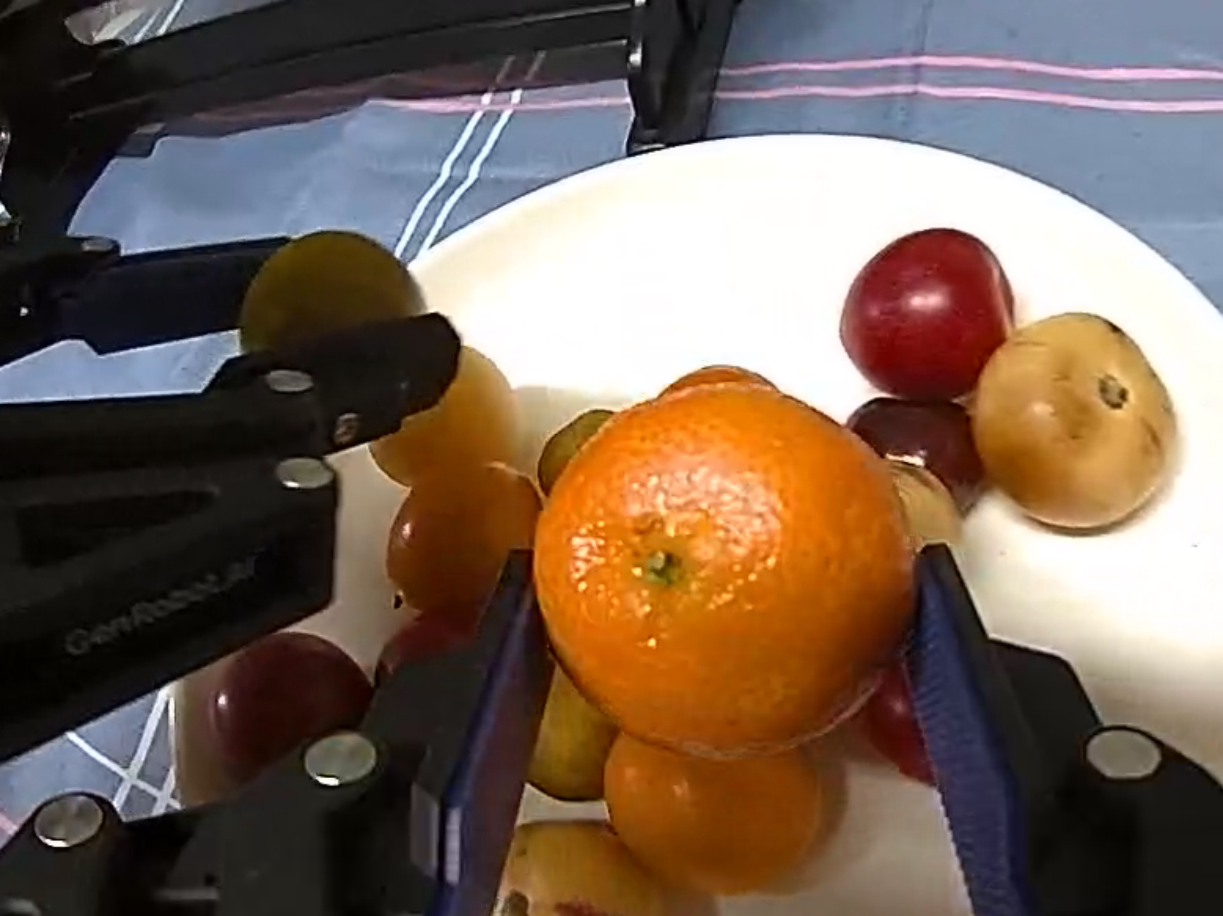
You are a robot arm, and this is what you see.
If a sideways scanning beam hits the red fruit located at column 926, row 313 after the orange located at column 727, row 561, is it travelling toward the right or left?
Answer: right
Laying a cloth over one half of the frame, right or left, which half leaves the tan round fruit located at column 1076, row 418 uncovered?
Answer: left
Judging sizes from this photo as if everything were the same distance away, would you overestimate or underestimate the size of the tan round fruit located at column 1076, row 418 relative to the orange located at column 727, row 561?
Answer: underestimate
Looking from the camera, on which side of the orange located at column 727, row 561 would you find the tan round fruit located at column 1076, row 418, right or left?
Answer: right
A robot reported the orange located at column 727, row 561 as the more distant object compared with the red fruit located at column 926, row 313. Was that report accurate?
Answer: no
